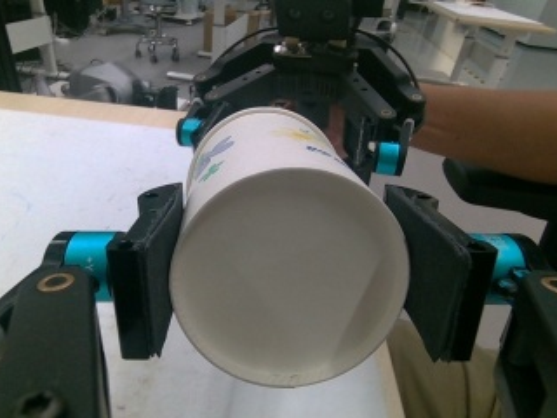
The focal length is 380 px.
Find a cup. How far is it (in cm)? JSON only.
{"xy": [288, 274], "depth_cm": 8.1}
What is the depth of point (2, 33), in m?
1.158
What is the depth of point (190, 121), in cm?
19.8
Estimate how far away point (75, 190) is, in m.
0.382
